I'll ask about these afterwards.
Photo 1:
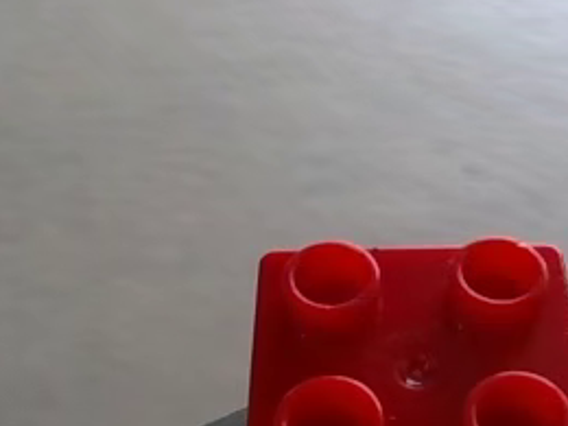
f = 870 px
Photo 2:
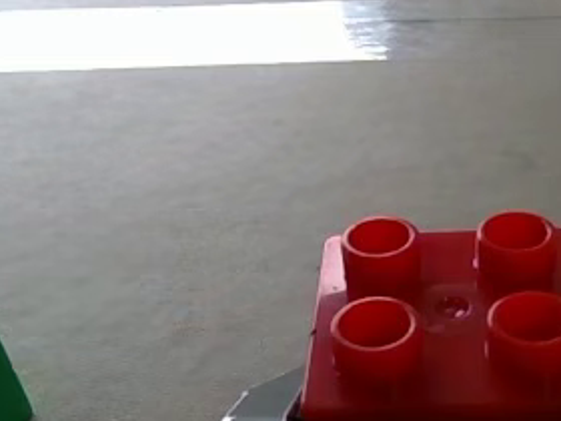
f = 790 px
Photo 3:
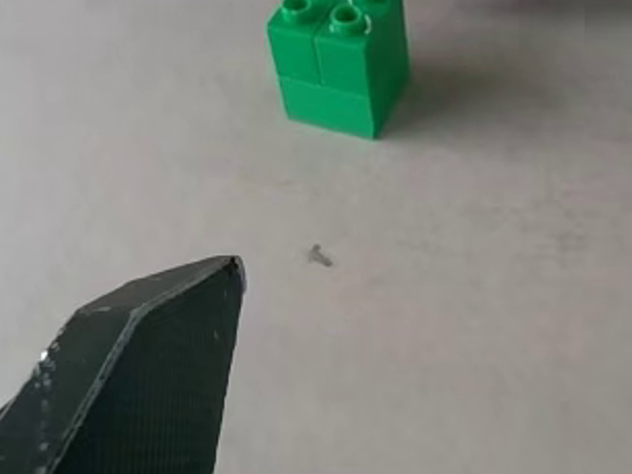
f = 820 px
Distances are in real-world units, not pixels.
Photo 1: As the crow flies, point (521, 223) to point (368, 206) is 3 cm.
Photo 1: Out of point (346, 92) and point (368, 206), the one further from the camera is point (346, 92).
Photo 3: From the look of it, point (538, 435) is 19 cm from the camera.
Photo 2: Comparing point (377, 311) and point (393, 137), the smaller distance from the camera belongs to point (377, 311).
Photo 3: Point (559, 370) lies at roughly 20 cm from the camera.
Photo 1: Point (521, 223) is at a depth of 15 cm.
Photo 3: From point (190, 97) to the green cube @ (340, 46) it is 7 cm.
